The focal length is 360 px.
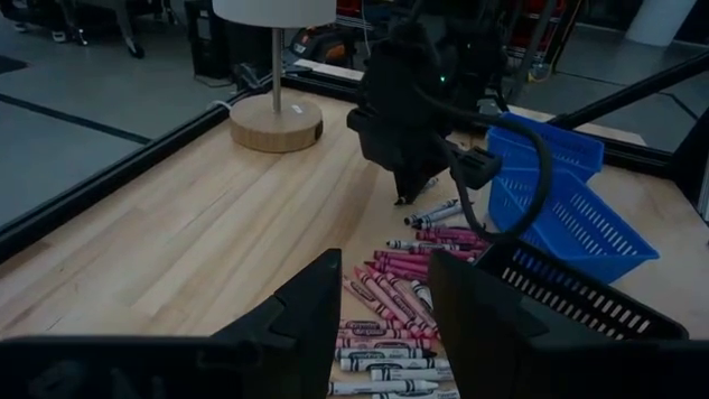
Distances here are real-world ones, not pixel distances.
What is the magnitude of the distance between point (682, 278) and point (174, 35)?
433.2 centimetres

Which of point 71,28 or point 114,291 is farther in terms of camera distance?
point 71,28

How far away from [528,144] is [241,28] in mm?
2672

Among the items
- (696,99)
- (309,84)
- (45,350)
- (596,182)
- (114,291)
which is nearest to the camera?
(45,350)

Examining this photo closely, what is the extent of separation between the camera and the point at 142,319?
0.292m

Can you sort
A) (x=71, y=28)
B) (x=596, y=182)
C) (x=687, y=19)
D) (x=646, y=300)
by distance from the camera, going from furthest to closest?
(x=687, y=19) > (x=71, y=28) > (x=596, y=182) > (x=646, y=300)

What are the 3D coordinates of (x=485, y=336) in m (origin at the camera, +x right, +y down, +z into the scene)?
(0.026, 0.027, 0.071)

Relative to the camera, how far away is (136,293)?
1.023ft

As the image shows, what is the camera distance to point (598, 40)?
4.820 m

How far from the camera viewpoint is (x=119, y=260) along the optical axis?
0.338 m

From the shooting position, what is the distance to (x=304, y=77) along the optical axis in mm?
733

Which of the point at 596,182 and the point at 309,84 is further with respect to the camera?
the point at 309,84

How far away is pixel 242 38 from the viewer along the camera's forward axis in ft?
8.973

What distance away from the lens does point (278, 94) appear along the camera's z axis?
545 mm

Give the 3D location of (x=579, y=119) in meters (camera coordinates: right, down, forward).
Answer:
(0.368, -0.131, 0.588)

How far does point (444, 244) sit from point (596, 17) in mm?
5764

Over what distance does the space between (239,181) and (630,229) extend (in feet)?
1.461

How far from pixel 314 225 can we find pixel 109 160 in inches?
76.36

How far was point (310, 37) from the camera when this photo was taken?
2.316 metres

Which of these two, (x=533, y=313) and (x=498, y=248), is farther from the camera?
(x=498, y=248)

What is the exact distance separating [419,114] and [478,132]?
0.391m

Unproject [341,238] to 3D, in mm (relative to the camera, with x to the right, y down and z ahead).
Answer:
(-15, 42, 398)

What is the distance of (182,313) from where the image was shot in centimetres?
30.2
